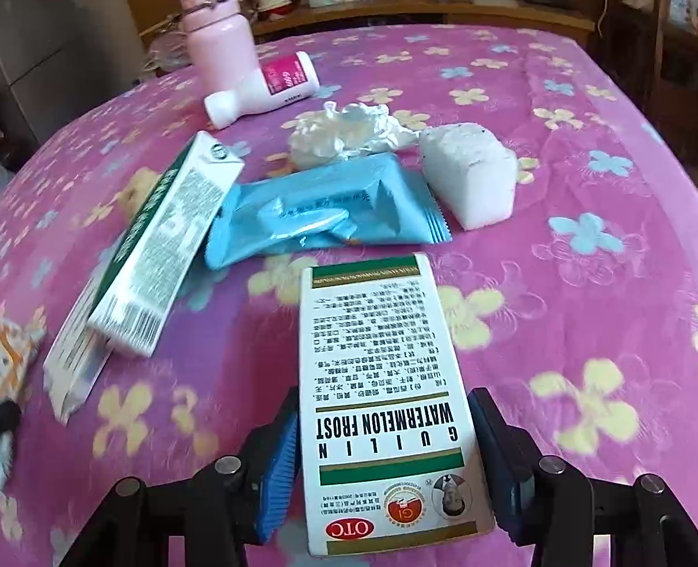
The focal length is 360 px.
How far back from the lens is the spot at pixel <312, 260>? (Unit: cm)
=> 18.6 cm.
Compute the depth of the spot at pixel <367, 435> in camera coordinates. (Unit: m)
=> 0.096 m.
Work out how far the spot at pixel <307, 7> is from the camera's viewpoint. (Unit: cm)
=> 115.2 cm.
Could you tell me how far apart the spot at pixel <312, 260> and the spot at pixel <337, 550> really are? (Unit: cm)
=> 13.9 cm.
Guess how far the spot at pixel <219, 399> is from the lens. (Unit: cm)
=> 14.7 cm.
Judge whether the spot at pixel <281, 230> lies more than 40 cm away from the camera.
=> No.
